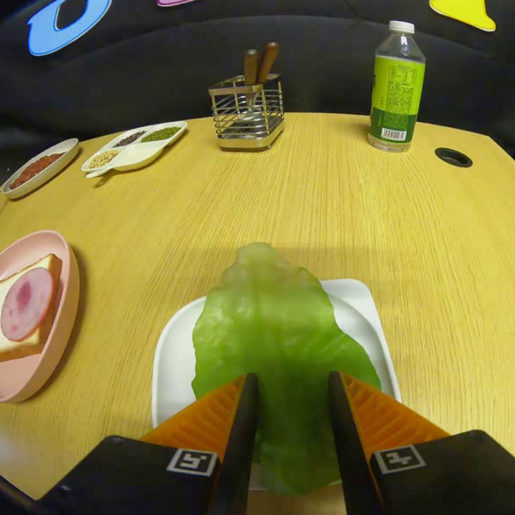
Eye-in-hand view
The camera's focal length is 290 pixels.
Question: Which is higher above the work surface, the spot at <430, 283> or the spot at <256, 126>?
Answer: The spot at <256, 126>.

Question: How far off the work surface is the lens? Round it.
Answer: 17 cm.

